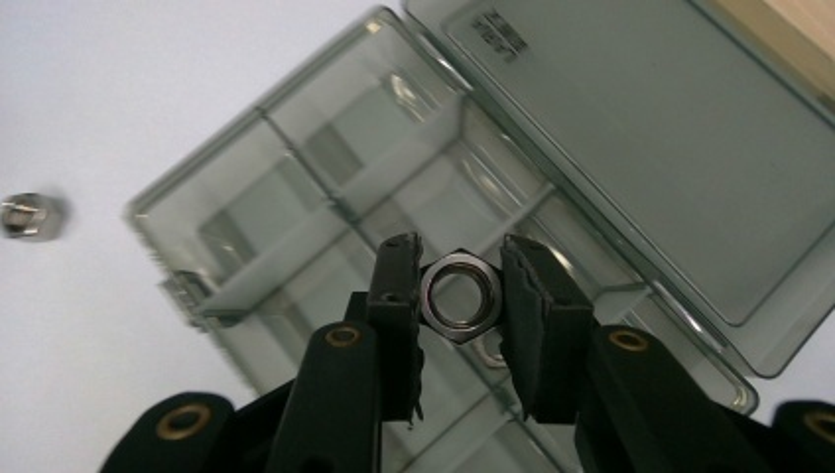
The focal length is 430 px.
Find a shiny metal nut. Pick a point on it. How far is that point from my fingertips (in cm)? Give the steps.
Where the fingertips would meet: pixel (450, 261), depth ≈ 11.2 cm
Shiny metal nut: pixel (30, 217), depth ≈ 20.0 cm
Forward = object depth - fingertip depth = 20.0 - 11.2 = 8.8 cm
Right of the fingertips ≈ -19.0 cm
Down from the fingertips ≈ -1.5 cm
Distance = √(forward² + right² + down²) = √(8.8² + (-19.0)² + (-1.5)²) = 21.0 cm
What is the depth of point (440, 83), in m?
0.202
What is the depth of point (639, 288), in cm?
16.0
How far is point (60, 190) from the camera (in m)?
0.213
